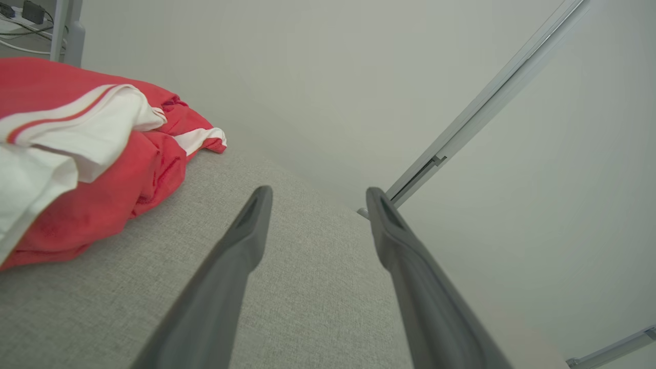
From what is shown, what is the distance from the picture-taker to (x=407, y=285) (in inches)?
2.68

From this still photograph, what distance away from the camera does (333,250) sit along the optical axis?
330 mm

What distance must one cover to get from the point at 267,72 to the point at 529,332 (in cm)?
84.6

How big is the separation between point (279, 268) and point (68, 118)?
205 millimetres

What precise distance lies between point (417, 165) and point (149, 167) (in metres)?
0.65

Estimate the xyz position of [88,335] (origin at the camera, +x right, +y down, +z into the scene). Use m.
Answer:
(-0.146, 0.096, 0.144)

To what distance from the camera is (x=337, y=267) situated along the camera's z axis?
309 millimetres

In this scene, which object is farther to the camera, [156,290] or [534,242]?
[534,242]

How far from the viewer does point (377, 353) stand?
24.7 cm

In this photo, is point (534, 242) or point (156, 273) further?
point (534, 242)

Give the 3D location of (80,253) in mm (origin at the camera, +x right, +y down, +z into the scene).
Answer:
(-172, 52, 167)

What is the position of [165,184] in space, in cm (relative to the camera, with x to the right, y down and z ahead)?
(-14.3, 0.5, 22.0)

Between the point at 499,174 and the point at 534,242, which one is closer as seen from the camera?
the point at 499,174

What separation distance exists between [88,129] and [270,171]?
260mm

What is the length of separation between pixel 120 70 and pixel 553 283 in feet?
4.94

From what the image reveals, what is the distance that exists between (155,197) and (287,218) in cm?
15.6

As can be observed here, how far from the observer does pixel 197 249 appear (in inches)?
8.87

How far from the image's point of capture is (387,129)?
0.67m

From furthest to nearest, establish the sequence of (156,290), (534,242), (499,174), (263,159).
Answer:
(534,242)
(499,174)
(263,159)
(156,290)

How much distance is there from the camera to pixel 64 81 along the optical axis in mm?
198

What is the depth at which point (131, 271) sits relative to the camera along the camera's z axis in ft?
0.60

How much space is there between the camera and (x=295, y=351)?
0.21 m

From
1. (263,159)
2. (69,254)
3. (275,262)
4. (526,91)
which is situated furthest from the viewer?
(526,91)
